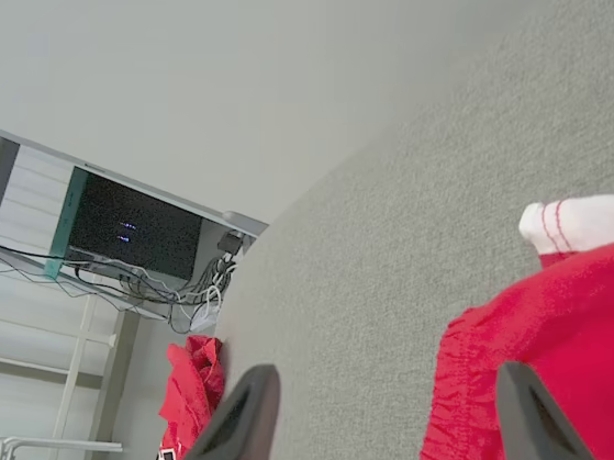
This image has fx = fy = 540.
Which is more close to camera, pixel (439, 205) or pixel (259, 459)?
pixel (259, 459)
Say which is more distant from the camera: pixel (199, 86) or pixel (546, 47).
pixel (199, 86)
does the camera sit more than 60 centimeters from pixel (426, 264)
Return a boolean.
False
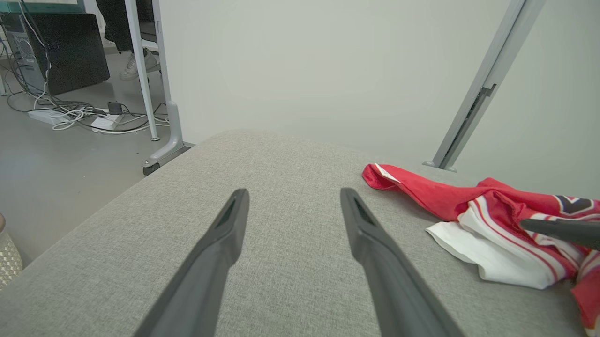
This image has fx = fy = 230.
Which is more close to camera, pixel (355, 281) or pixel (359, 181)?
pixel (355, 281)
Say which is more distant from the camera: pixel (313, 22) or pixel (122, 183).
pixel (122, 183)
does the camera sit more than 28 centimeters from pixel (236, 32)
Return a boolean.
True
